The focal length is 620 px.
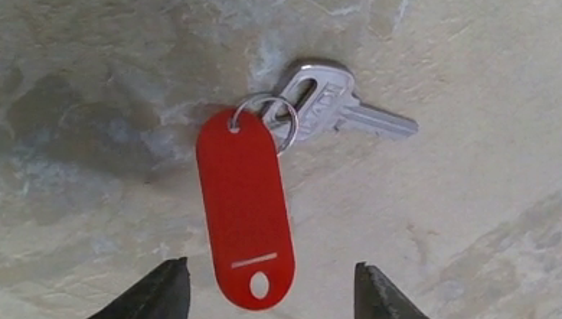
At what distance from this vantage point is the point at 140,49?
13.4 cm

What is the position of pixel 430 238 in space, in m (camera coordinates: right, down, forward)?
(0.058, 0.031, 0.238)

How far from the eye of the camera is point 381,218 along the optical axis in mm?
215

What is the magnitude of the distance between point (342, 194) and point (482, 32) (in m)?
0.064

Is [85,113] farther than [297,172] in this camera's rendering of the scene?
No

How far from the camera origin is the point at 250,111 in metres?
0.157

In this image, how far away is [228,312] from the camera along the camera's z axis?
0.218 meters

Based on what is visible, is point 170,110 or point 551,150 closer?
point 170,110

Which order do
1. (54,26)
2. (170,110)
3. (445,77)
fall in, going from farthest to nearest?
(445,77) → (170,110) → (54,26)

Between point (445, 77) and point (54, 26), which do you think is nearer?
point (54, 26)

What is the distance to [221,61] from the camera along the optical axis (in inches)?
5.66

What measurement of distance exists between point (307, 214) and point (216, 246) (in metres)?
0.056

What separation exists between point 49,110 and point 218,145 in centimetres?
4.0

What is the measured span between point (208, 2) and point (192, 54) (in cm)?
1.3

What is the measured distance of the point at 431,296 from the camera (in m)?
0.274

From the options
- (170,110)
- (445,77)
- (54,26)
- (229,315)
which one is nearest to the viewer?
(54,26)

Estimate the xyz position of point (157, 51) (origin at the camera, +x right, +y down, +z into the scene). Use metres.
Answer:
(-0.027, -0.023, 0.135)

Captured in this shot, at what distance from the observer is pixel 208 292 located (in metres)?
0.205

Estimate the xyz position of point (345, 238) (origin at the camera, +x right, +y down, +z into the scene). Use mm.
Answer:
(22, 28, 215)

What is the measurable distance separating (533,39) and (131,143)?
11.9cm

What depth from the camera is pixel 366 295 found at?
120 mm

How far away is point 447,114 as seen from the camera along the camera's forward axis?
188 millimetres
